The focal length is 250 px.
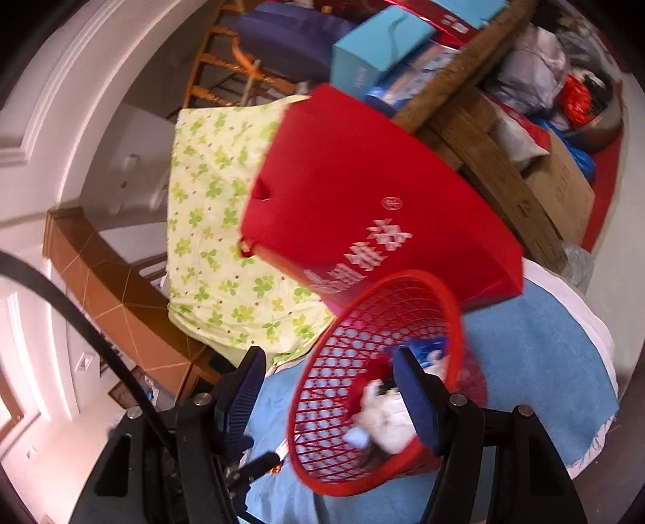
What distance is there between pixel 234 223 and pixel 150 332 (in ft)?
2.66

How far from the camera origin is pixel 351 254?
0.29 meters

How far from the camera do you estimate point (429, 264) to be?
0.838 ft

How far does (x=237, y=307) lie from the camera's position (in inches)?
49.95

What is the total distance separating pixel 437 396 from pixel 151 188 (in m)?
3.79

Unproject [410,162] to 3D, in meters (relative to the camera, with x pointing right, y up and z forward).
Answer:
(0.080, 0.116, 0.206)

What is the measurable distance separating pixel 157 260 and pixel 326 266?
422.6 centimetres

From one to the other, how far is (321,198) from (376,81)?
340 millimetres

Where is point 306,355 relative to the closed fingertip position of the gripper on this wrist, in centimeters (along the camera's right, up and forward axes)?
(-8.7, -26.7, 89.8)

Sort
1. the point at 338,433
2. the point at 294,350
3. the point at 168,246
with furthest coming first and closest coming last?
the point at 168,246
the point at 294,350
the point at 338,433

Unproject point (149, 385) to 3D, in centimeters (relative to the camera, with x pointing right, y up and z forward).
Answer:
(-313.0, -179.2, 327.9)

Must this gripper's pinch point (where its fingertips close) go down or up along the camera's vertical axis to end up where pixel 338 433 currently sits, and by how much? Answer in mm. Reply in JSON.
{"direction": "down", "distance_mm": 149}

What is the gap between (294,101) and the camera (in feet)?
1.82

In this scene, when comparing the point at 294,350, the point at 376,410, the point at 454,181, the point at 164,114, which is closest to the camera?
the point at 376,410

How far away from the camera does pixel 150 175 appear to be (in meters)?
2.43

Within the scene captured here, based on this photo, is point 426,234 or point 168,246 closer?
point 426,234

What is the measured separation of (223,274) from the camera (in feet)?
4.12

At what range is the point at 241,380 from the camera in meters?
0.09

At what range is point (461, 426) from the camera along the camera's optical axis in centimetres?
6.0

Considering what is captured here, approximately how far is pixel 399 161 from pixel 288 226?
0.474 ft

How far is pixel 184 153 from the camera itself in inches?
43.97

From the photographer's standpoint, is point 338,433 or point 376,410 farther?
point 338,433

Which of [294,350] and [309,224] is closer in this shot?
[309,224]

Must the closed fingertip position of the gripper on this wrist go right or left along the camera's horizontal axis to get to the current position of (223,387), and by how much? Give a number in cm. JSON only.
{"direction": "left", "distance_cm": 4.1}

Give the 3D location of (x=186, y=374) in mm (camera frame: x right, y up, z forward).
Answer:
(-817, -523, 1202)

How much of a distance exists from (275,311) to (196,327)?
52.0 centimetres

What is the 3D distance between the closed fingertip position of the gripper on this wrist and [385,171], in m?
0.17
